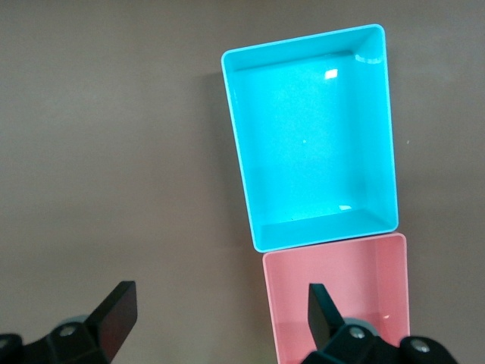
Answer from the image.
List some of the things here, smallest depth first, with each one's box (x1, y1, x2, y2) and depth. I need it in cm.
- blue plastic bin: [222, 25, 398, 252], 54.6 cm
- pink plastic bin: [263, 234, 409, 364], 60.3 cm

